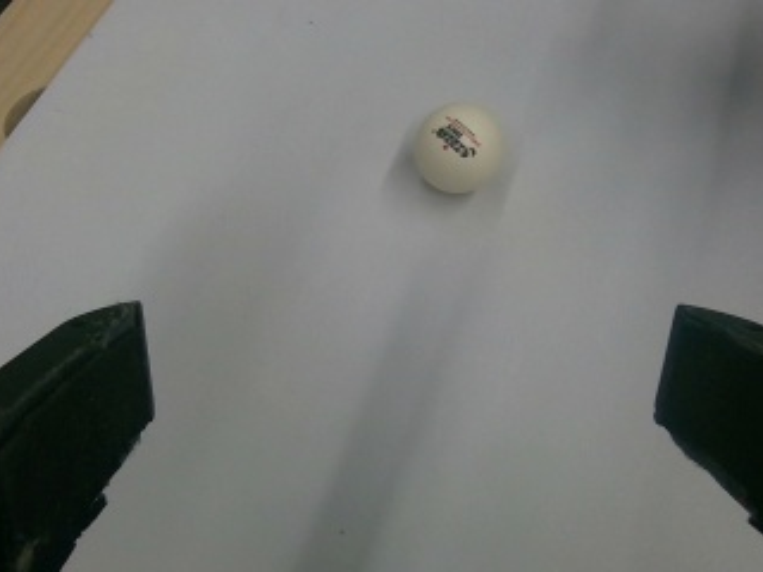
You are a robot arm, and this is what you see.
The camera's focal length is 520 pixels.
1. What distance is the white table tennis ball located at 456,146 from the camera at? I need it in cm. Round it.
22 cm
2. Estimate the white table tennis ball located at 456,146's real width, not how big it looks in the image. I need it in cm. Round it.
4 cm
